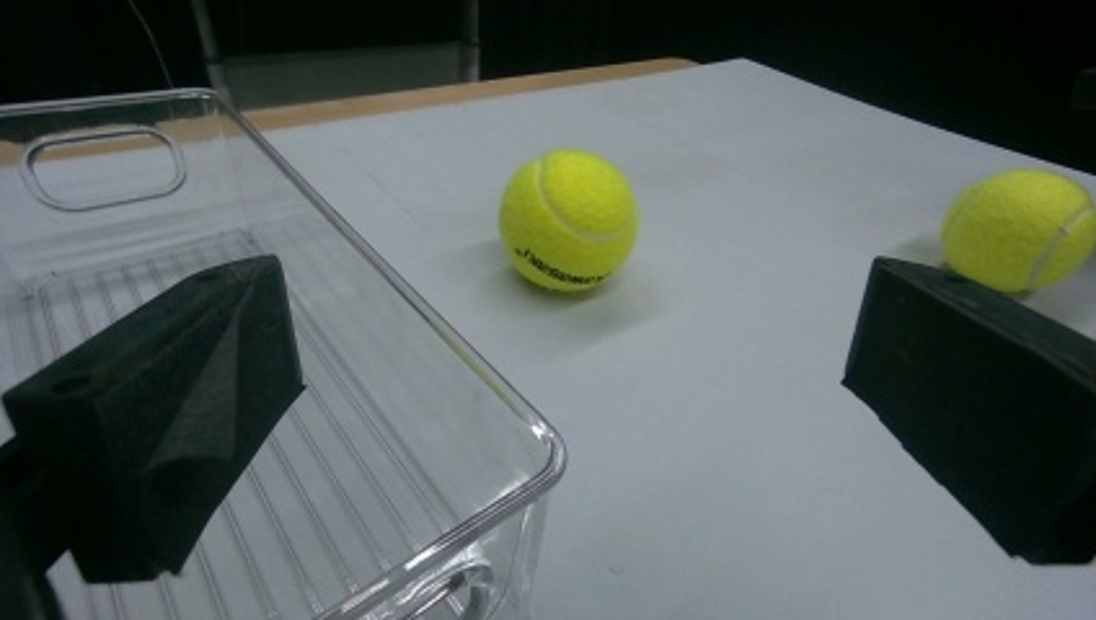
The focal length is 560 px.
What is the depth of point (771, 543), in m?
0.183
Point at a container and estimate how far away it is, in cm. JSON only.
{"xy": [378, 520], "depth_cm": 17.5}
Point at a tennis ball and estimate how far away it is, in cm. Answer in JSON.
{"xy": [569, 213], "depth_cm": 24.3}
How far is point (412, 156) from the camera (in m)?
0.389
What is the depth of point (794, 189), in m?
0.406
